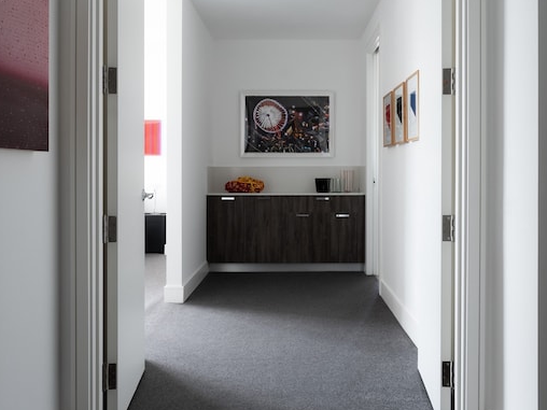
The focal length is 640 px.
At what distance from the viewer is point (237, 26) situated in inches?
269

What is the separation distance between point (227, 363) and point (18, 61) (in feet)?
7.34

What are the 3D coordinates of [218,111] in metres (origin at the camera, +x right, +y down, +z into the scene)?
(-0.64, -1.09, 7.44)

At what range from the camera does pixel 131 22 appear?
3025 mm

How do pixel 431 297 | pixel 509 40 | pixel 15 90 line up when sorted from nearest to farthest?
1. pixel 15 90
2. pixel 509 40
3. pixel 431 297

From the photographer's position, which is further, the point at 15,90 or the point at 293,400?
the point at 293,400

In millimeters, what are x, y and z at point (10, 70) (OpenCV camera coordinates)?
(-773, -395, 1890)

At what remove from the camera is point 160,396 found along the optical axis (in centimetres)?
309

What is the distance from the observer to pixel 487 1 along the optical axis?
242cm

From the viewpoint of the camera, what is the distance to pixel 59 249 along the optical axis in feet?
7.92

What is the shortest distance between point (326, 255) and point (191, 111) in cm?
222

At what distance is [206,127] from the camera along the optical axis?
22.8 feet

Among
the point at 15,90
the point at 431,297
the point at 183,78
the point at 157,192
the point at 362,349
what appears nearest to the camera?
the point at 15,90

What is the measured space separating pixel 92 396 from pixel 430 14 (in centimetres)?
239

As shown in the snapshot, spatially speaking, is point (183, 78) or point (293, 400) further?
point (183, 78)

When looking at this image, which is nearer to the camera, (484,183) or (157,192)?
(484,183)

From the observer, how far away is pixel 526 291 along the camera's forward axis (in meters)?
2.12

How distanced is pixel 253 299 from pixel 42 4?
12.3ft

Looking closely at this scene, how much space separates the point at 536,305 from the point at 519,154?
51cm

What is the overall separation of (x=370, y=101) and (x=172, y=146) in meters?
2.42

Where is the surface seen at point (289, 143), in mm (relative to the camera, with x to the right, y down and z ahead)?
(182, -715, 7463)

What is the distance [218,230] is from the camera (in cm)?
693

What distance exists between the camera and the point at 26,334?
6.91ft
